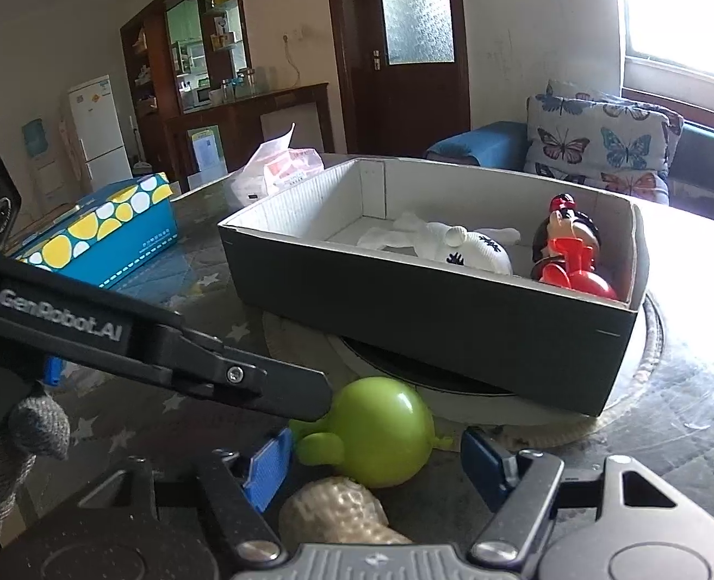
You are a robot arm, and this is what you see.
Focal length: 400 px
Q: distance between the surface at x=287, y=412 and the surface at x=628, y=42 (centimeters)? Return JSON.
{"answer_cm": 277.2}
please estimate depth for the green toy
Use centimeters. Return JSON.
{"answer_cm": 14.5}
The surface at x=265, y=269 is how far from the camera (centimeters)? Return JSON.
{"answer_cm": 27.9}
